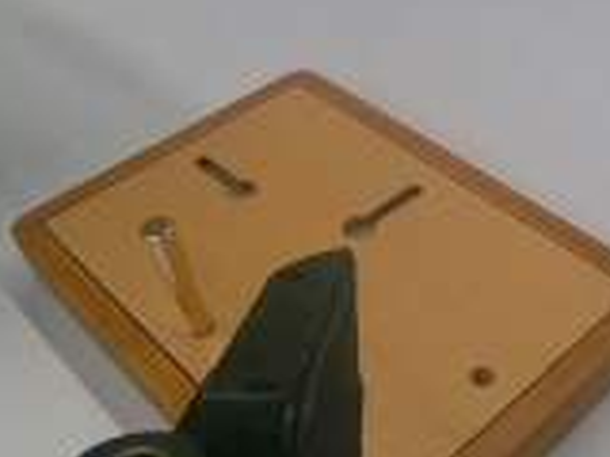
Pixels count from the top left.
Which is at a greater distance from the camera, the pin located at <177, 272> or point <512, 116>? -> point <512, 116>
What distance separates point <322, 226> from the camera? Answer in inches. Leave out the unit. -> 10.3
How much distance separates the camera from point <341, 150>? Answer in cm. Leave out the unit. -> 28.7
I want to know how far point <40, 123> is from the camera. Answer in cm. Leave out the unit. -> 35.8
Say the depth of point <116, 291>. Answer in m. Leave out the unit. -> 0.255
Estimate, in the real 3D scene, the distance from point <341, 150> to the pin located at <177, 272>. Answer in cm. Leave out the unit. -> 8.1
